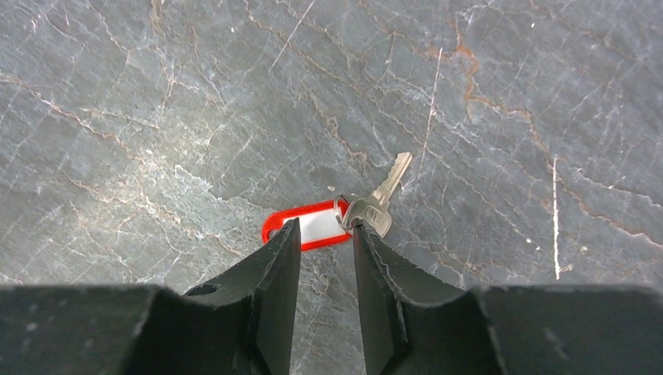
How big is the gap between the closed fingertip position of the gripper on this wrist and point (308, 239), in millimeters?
23

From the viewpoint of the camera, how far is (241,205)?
0.552 ft

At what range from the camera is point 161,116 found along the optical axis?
16.5 centimetres

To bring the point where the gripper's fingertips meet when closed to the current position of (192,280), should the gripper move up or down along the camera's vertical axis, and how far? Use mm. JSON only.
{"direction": "down", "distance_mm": 28}

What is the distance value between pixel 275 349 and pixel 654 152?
243 mm

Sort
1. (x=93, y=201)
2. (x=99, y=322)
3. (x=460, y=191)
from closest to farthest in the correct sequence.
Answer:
(x=99, y=322), (x=93, y=201), (x=460, y=191)

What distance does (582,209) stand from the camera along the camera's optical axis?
191mm

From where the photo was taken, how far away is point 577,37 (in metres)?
0.194

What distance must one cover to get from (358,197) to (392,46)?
8.3 centimetres

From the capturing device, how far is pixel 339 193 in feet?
0.573

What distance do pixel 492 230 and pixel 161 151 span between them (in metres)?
0.177

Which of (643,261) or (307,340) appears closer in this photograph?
(307,340)

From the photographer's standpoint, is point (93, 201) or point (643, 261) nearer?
point (93, 201)

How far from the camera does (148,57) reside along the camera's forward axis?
165 mm

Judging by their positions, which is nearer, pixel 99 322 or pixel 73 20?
pixel 99 322

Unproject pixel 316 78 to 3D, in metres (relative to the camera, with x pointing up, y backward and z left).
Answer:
(0.057, -0.174, 0.007)

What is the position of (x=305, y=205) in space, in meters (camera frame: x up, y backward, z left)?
(-0.009, -0.172, 0.012)

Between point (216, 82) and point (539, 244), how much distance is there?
0.194 meters

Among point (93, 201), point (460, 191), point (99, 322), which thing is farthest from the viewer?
point (460, 191)

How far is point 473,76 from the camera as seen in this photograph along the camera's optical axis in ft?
0.608

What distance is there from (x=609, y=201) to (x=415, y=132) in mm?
123

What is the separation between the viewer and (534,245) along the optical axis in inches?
7.37

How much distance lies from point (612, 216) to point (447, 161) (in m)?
0.106

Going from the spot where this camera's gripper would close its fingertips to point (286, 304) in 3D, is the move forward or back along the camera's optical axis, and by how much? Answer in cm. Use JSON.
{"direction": "back", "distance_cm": 4.7}

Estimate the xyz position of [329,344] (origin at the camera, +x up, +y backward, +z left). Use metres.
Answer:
(-0.080, -0.172, 0.000)

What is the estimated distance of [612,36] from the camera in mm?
197

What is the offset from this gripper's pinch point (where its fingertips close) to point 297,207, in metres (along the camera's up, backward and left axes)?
(0.007, -0.022, 0.015)
